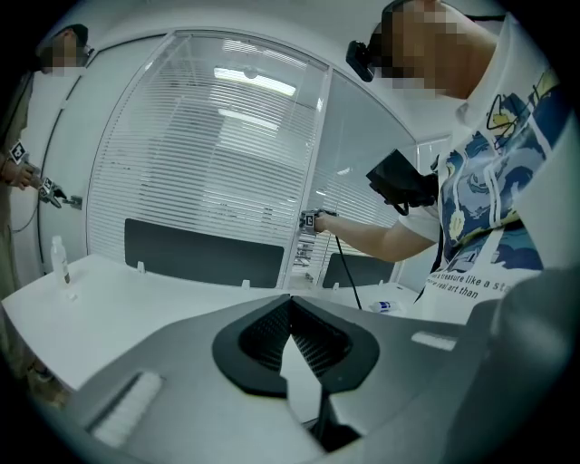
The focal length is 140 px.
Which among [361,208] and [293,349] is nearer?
[293,349]

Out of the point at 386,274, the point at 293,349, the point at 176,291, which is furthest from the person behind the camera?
the point at 386,274

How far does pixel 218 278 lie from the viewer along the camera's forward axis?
0.585 m

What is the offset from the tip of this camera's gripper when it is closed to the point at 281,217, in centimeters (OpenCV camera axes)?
(-4.9, -11.6, 57.7)

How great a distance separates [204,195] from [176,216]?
163mm

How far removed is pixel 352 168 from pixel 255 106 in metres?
0.680

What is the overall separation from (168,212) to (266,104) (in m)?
0.738

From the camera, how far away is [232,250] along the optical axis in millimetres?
591

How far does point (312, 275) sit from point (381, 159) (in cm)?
101.7

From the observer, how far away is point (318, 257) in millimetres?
794

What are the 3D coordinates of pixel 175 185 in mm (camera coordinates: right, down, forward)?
(-513, -198, 493)

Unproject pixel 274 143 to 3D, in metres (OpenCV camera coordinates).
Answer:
(-0.078, -0.437, 0.627)

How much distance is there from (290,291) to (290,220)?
1.292ft

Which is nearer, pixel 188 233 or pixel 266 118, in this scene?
pixel 188 233

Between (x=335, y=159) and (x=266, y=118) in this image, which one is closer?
(x=266, y=118)

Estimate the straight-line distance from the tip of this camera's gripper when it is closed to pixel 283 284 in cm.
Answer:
66.4

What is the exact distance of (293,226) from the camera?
0.713 meters

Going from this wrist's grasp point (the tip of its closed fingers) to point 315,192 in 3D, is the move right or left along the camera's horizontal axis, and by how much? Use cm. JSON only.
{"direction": "right", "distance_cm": 13.9}

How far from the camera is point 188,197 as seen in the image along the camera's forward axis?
0.523m

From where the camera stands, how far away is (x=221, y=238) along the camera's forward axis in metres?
0.568

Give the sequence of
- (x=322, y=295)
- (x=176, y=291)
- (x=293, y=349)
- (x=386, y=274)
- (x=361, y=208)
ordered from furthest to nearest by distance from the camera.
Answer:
(x=386, y=274) → (x=361, y=208) → (x=322, y=295) → (x=176, y=291) → (x=293, y=349)

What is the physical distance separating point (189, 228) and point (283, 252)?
458 mm

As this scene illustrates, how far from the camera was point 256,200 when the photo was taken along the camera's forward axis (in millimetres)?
636

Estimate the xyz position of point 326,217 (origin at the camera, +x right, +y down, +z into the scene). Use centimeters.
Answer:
(14.6, -4.5, 52.5)

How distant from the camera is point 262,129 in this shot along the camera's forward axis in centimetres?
59.5

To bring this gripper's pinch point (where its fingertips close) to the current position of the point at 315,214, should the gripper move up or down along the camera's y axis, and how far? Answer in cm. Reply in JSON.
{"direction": "up", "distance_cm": 11.9}

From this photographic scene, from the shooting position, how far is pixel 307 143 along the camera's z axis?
686 mm
